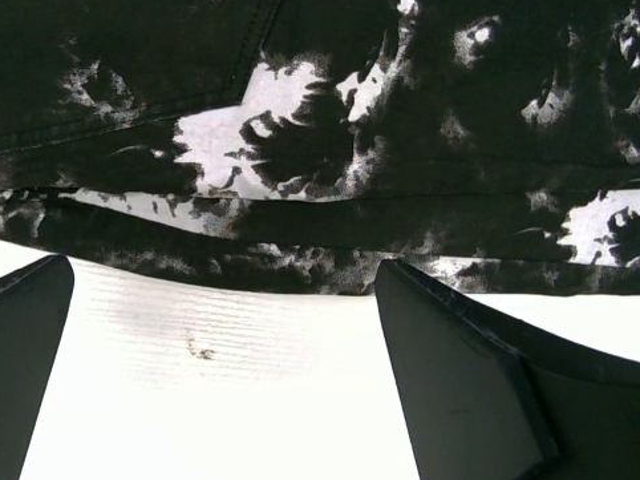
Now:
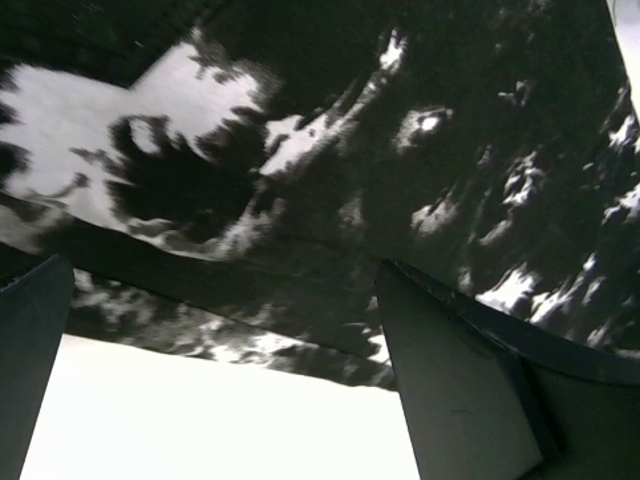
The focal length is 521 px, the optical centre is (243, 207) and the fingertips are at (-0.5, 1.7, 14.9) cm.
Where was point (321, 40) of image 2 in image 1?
[342, 18]
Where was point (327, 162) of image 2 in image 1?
[403, 97]
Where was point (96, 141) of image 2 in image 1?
[236, 144]
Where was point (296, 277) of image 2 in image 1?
[429, 194]
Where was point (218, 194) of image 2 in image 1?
[325, 146]
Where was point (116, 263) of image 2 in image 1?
[291, 232]
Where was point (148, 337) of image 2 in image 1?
[339, 282]
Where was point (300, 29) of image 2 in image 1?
[322, 19]
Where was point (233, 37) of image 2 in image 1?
[284, 46]
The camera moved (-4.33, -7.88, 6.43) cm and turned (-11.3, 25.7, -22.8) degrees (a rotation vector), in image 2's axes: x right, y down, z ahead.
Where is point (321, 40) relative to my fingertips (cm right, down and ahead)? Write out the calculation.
Same point in image 1: (342, 18)
Lens distortion: small
Without the rotation = (342, 18) rotated by (11.3, -25.7, 22.8) degrees = (202, -92)
Parallax in y = -92 - 40 = -132 px
Pixels from centre = -92 - 207 = -299 px
Depth = (focal length × move down - pixels from centre × move ahead) / parallax = (521 × (-7.88) - (-299) × 6.43) / (-132) = (-4105.48 - (-1922.57)) / (-132) = -2182.91 / (-132) = 16.5 cm
Right of the camera = (x - centre x) × depth / focal length = (321 - 243) × 16.5 / 521 = 2.5 cm
Down from the camera = (y - centre y) × depth / focal length = (40 - 207) × 16.5 / 521 = -5.3 cm
Offset = (right, down, depth) - fingertips = (2.5, -5.3, 16.5) - (-0.5, 1.7, 14.9) = (3.0, -7.0, 1.6) cm
Between the fingers? no
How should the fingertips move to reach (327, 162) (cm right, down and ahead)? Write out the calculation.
Same point in image 1: (403, 97)
Lens distortion: small
Without the rotation = (403, 97) rotated by (11.3, -25.7, 22.8) degrees = (222, 20)
Parallax in y = 20 - 162 = -142 px
Pixels from centre = 20 - 207 = -187 px
Depth = (focal length × move down - pixels from centre × move ahead) / parallax = (521 × (-7.88) - (-187) × 6.43) / (-142) = (-4105.48 - (-1202.41)) / (-142) = -2903.07 / (-142) = 20.4 cm
Right of the camera = (x - centre x) × depth / focal length = (327 - 243) × 20.4 / 521 = 3.3 cm
Down from the camera = (y - centre y) × depth / focal length = (162 - 207) × 20.4 / 521 = -1.8 cm
Offset = (right, down, depth) - fingertips = (3.3, -1.8, 20.4) - (-0.5, 1.7, 14.9) = (3.8, -3.5, 5.5) cm
Between the fingers? no
